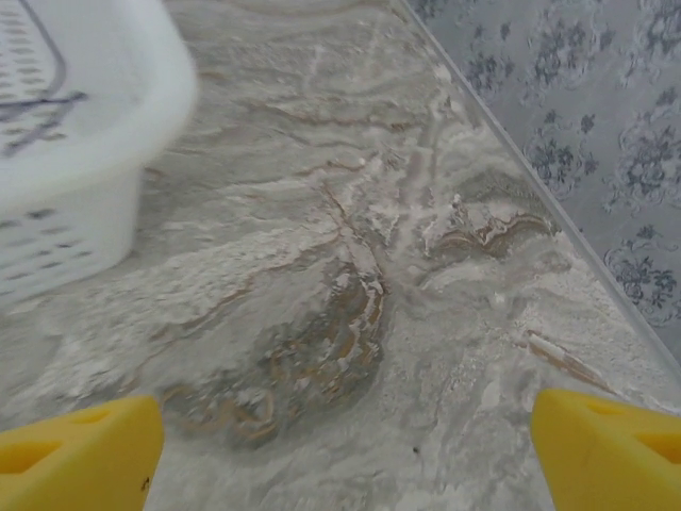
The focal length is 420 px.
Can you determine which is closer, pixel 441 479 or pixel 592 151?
pixel 441 479

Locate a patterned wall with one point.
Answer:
[596,138]

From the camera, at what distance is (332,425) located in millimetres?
177

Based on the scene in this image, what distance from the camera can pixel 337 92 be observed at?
0.953 feet

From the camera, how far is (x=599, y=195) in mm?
309

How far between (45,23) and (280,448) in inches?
11.18

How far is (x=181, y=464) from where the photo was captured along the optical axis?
6.29 inches

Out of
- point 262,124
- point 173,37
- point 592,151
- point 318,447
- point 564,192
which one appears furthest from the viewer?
point 564,192

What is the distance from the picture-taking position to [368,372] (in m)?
0.192

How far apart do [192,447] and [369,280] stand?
111mm

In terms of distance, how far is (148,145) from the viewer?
105 mm

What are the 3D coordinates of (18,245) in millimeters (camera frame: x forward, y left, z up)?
(141, 111, 4)

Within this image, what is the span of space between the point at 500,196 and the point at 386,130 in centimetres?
8.6

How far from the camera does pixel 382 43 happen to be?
1.089ft

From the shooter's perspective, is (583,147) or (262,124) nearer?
(262,124)

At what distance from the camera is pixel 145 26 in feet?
0.408

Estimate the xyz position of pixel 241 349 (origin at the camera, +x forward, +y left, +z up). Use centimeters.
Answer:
(18.7, 4.5, -4.2)

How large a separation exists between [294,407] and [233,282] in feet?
0.216
